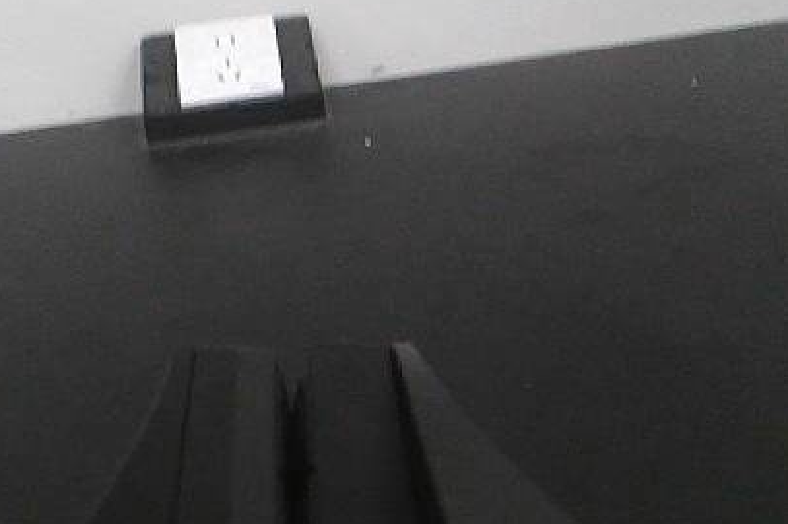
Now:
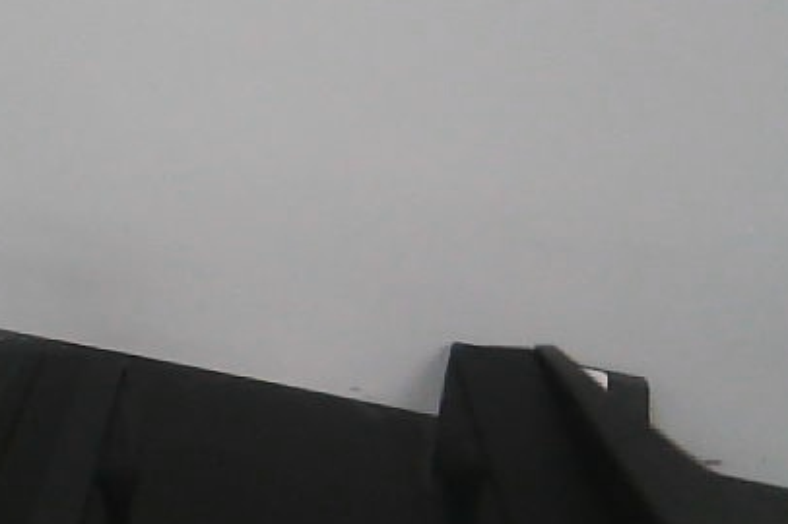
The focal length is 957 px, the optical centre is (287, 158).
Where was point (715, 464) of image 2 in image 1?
[380, 73]
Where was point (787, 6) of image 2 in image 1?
out of view
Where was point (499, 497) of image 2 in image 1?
on the gripper
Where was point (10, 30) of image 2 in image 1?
out of view
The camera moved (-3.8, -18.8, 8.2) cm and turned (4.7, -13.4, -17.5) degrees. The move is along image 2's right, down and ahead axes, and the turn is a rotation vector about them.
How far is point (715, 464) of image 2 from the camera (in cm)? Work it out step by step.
Match in image 1: (380, 73)
Lens distortion: small
Corrected for the turn = (380, 73) rotated by (-4.7, 13.4, 17.5) degrees = (622, 217)
Parallax in y = 217 - 464 = -247 px
Pixels from centre = 217 - 158 = 59 px
Depth = (focal length × move down - pixels from centre × move ahead) / parallax = (957 × (-18.8) - 59 × 8.2) / (-247) = (-17991.6 - 483.8) / (-247) = -18475.4 / (-247) = 74.8 cm
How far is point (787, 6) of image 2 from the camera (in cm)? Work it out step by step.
Match in image 1: out of view, so can't triangulate
Depth ≈ 63.8 cm
